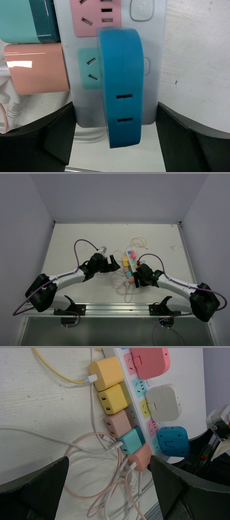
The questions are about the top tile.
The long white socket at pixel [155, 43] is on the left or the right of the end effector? Confirmed: right.
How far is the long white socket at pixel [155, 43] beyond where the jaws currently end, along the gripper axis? 1.0 centimetres more.
